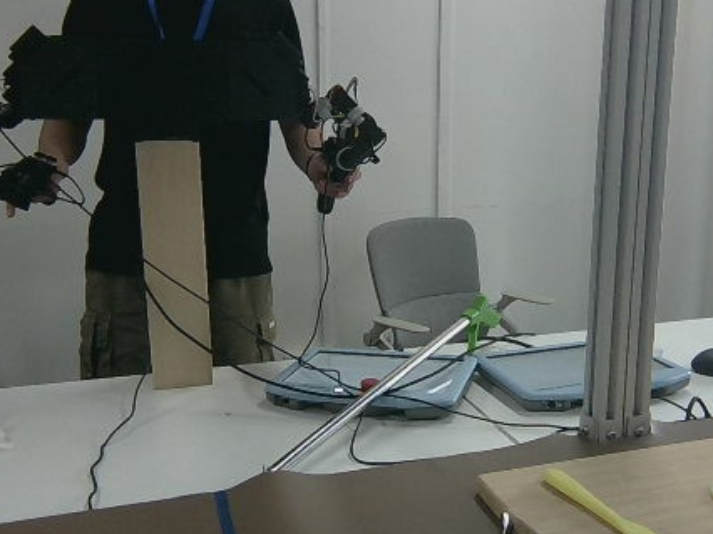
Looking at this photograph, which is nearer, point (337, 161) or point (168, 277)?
point (168, 277)

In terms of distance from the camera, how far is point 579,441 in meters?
0.765

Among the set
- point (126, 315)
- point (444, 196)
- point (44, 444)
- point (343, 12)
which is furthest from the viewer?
point (444, 196)

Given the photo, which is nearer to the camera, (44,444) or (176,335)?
(44,444)

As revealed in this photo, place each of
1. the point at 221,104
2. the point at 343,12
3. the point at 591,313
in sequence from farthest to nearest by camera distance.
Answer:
the point at 343,12 > the point at 221,104 > the point at 591,313

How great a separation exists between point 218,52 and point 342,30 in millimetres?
1451

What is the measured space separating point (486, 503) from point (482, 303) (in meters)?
0.735

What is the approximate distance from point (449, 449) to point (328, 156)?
594mm

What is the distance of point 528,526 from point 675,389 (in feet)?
2.307

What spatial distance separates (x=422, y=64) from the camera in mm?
2679

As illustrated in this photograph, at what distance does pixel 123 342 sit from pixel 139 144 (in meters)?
0.542

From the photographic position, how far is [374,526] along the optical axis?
2.056ft

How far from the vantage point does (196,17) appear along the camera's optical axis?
1.484m

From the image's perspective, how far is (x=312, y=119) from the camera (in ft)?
4.427

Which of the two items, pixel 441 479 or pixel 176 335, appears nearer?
pixel 441 479

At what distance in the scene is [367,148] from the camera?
4.451ft

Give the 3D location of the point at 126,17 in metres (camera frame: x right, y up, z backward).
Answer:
(-0.422, 0.459, -1.481)

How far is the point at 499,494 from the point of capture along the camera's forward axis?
2.091ft

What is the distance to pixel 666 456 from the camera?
2.285ft

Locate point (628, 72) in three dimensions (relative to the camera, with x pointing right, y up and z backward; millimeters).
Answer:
(248, 177, -702)

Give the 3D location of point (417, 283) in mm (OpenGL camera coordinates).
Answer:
(189, -52, -2400)

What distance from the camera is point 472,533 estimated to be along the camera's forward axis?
60.9cm

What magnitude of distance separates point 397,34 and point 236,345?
1419 mm
